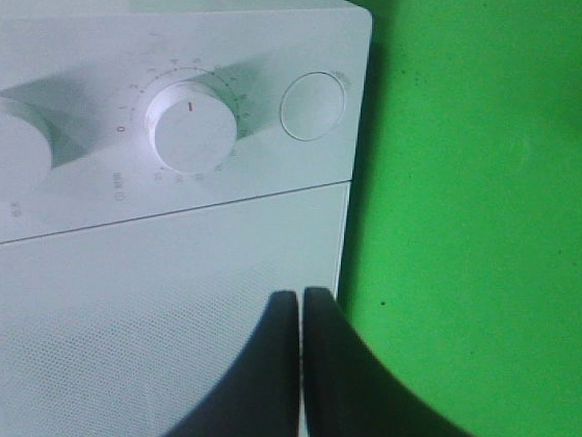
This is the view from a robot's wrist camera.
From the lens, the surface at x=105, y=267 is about 25.3 cm away.
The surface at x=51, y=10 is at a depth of 19.0 cm.
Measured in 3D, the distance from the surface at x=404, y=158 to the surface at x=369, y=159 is 3.2 cm.
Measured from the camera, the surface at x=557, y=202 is 18.3 cm away.
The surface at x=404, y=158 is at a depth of 26.4 cm.
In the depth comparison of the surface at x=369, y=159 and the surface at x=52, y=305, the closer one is the surface at x=52, y=305.
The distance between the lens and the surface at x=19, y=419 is 27.5 cm.
